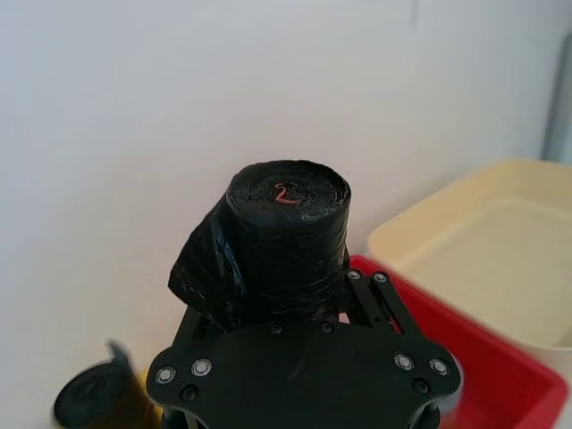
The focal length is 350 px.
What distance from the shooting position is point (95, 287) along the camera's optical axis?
0.35 m

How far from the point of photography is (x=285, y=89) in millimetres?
371

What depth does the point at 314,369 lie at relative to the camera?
0.10 metres

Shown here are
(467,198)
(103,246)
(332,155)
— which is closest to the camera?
(103,246)

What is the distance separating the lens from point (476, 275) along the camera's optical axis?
18.23 inches

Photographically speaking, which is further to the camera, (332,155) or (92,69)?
(332,155)

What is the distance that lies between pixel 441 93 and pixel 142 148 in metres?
0.39

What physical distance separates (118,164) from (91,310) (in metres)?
0.16

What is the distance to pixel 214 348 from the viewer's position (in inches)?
4.34

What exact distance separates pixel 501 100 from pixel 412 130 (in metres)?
0.18

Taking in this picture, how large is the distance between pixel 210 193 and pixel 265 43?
0.527ft

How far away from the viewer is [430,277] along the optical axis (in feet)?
1.56

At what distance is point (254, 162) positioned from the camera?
1.264 feet

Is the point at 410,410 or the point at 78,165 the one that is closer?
the point at 410,410

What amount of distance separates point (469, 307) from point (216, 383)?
1.336 ft

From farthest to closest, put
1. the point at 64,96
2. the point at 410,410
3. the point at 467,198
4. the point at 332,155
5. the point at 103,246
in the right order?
the point at 467,198 > the point at 332,155 > the point at 103,246 > the point at 64,96 > the point at 410,410

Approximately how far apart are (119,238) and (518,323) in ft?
1.44

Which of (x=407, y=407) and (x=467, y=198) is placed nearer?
(x=407, y=407)

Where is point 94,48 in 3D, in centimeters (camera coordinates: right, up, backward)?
(-15.6, 12.9, -28.1)

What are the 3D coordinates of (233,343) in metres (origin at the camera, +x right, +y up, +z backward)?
(-0.017, -0.043, -0.111)

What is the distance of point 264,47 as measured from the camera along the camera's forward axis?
0.34 meters

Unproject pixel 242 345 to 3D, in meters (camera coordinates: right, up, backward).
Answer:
(-0.014, -0.043, -0.111)

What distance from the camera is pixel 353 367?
0.10 m
